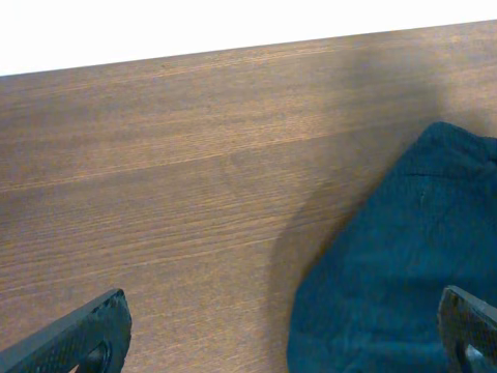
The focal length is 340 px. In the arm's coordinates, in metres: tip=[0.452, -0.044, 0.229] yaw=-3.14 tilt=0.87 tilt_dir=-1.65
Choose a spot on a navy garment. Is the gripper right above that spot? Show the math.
Navy garment: at (455, 226)
Spot straight below the gripper: (257, 325)
Gap right in the image ≈ 0.194 m
Gap up in the image ≈ 0.094 m
Image right, in the arm's axes = (cos(yaw), sin(yaw)) = (cos(-3.14), sin(-3.14)) = (-1.000, -0.002)
Image up, in the arm's axes = (-sin(yaw), cos(yaw)) = (0.002, -1.000)
Move = gap right × image right + gap up × image up = 0.194 × (-1.000, -0.002) + 0.094 × (0.002, -1.000) = (-0.194, -0.094) m
New position = tip + move = (0.452, -0.044) + (-0.194, -0.094) = (0.258, -0.138) m
Length of the move = √((-0.194)² + (-0.094)²) = 0.216 m
Lined up (within 0.02 m)? 0.216 ≥ 0.02, so no
